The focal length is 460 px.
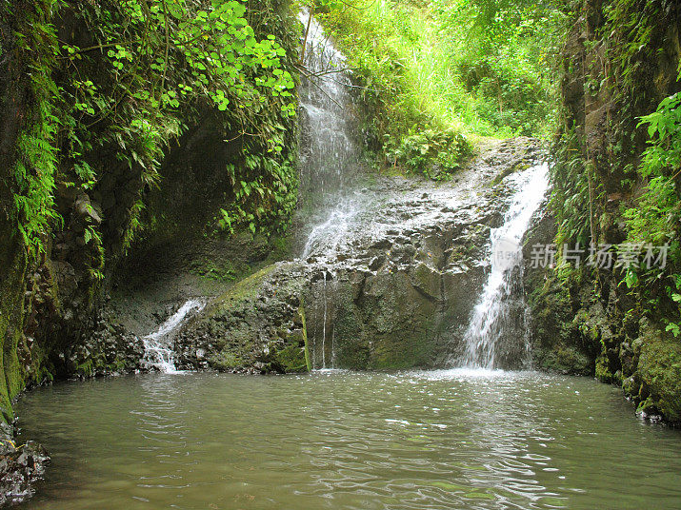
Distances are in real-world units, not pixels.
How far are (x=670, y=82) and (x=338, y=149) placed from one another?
366 inches

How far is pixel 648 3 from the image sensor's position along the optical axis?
15.7ft

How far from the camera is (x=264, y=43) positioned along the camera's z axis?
5.39 m

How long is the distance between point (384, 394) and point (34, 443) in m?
3.70

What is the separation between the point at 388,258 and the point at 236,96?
4.14 m

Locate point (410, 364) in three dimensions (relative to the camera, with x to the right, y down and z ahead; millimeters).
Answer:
(1297, 2059, 8745)

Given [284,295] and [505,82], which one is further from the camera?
[505,82]

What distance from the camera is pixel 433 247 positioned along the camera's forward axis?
9.63m

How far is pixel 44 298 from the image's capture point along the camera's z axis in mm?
5670

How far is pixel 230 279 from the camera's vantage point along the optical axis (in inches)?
427

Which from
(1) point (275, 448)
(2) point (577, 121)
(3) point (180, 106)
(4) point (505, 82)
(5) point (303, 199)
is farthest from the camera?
(4) point (505, 82)

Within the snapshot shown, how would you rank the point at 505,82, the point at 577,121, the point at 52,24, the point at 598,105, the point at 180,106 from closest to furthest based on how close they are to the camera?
1. the point at 52,24
2. the point at 598,105
3. the point at 577,121
4. the point at 180,106
5. the point at 505,82

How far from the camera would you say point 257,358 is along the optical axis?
26.1 feet

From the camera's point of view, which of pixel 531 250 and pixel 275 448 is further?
pixel 531 250

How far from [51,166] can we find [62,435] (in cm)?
240

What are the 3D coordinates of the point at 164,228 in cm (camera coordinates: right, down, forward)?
(-392, -58, 1020)

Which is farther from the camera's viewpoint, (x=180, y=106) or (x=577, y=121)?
(x=180, y=106)

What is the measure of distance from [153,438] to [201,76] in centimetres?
467

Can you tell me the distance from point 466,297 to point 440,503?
6.91 meters

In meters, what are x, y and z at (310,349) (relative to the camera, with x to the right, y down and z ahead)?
(-0.57, 1.75, 8.56)

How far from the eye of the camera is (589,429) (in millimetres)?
4014

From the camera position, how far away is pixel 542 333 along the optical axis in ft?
28.5

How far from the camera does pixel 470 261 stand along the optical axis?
30.8ft
